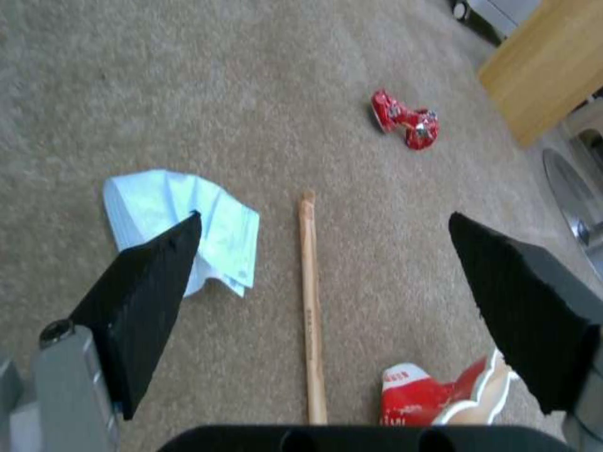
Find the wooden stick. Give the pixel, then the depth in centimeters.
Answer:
(313, 307), 30.2 centimeters

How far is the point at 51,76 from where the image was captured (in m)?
0.267

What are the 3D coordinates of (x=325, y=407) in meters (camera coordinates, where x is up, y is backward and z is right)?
(-0.123, -0.271, 0.020)

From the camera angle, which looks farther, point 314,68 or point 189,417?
point 314,68

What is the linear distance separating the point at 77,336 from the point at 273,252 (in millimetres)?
254

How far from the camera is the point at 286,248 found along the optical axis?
1.080 ft

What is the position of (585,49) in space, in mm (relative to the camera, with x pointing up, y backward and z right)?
(356, -828, 772)

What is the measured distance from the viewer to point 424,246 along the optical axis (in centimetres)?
47.0

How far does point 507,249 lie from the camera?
0.094 metres

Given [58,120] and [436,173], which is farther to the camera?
[436,173]

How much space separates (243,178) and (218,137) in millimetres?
44

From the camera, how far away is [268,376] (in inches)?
10.59

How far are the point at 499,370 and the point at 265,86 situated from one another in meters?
0.357

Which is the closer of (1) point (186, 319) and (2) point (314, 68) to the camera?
(1) point (186, 319)

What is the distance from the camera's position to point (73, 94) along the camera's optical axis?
270 mm

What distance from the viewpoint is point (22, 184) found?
22.7 centimetres

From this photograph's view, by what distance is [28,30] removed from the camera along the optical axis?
271 mm

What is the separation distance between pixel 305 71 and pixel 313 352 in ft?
1.081
